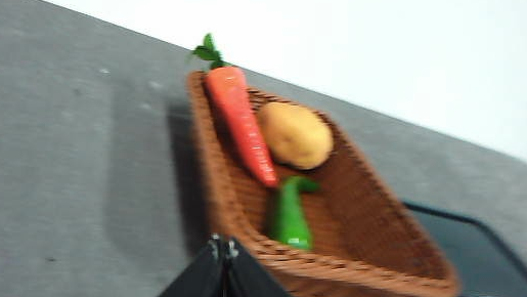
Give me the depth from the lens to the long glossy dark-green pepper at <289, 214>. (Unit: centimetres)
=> 37.1 centimeters
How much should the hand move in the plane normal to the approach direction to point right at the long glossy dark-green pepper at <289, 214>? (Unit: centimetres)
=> right: 5.1 centimeters / down: 9.9 centimeters
